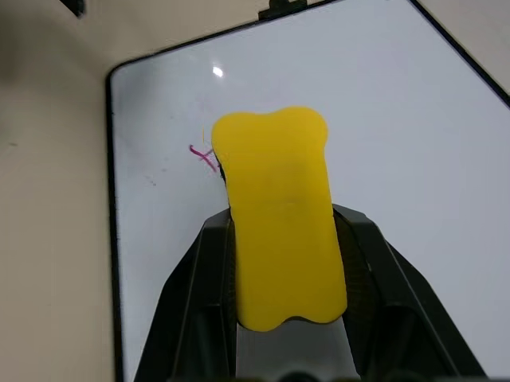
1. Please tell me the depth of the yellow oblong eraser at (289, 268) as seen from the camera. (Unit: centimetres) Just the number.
8.2
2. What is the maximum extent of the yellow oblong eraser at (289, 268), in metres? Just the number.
0.059
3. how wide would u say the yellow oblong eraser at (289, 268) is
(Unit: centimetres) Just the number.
2.7
